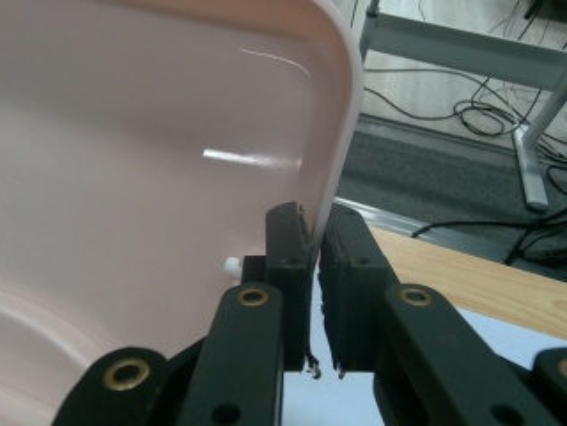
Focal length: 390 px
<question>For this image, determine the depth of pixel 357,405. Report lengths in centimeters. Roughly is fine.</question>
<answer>27cm.</answer>
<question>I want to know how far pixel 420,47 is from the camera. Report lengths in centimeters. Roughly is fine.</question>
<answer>142cm.</answer>
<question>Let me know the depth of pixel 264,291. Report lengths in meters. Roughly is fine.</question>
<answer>0.07m.</answer>
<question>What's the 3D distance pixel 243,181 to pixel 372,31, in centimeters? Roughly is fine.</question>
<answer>145cm.</answer>
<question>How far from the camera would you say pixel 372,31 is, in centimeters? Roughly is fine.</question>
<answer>141cm.</answer>
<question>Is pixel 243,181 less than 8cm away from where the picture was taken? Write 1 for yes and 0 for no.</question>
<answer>0</answer>
